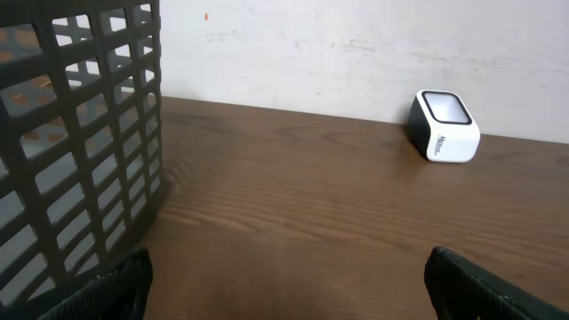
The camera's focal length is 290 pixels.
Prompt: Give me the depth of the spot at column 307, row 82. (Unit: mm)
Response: Approximately 578 millimetres

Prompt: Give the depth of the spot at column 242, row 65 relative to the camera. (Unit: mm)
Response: Approximately 570 millimetres

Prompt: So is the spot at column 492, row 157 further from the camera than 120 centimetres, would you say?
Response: No

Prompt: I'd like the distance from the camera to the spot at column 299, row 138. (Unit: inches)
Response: Approximately 20.1 inches

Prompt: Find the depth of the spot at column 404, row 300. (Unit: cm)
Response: Approximately 26.9 centimetres

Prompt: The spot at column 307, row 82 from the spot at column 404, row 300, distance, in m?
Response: Approximately 0.429 metres

